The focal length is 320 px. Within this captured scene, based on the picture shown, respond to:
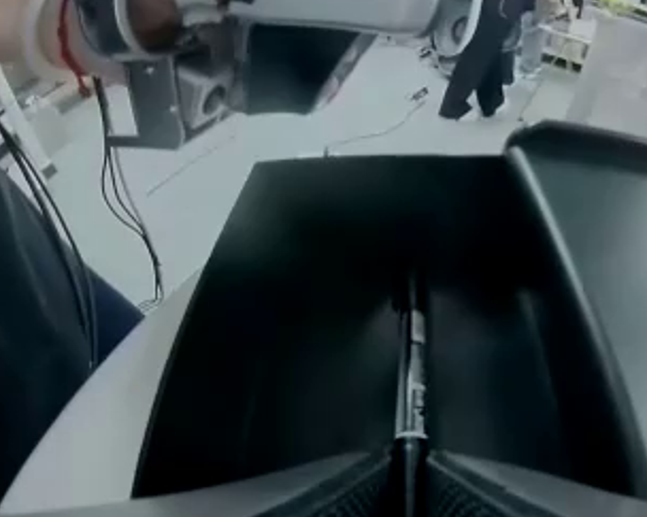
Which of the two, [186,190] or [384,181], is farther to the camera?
[186,190]

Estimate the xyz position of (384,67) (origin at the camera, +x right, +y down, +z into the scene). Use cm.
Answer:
(49.7, -187.9, 289.4)

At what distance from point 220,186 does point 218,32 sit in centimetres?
169.9

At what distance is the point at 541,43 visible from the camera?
2.30m

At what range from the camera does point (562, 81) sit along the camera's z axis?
8.310 ft

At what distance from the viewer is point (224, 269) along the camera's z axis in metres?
0.13

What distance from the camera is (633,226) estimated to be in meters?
0.08

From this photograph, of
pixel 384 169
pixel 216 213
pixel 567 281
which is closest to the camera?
pixel 567 281

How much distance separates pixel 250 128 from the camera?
7.129 feet

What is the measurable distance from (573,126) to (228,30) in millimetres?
185

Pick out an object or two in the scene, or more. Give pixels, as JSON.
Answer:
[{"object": "pen", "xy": [411, 354]}]

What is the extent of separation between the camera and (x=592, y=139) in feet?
0.36

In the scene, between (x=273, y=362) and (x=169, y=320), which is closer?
(x=273, y=362)

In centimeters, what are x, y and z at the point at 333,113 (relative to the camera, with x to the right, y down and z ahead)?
(3.4, -101.1, 220.3)

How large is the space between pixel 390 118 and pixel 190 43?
84.41 inches

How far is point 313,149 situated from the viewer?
1878 millimetres

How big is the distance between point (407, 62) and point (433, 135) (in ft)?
5.43

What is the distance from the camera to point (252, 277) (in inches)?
6.03
